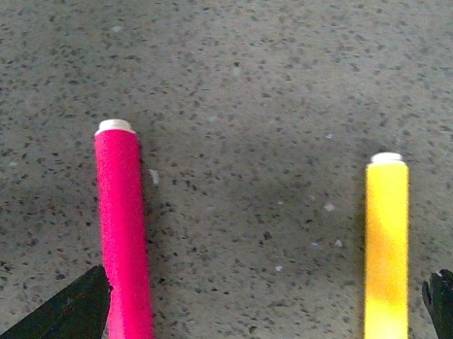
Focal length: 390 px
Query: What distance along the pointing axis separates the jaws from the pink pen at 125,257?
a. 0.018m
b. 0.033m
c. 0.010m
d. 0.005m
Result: b. 0.033m
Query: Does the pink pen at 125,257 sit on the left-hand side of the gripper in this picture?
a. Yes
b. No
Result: a. Yes
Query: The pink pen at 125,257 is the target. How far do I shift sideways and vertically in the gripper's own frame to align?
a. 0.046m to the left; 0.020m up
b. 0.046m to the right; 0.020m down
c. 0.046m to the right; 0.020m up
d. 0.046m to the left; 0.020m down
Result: d. 0.046m to the left; 0.020m down
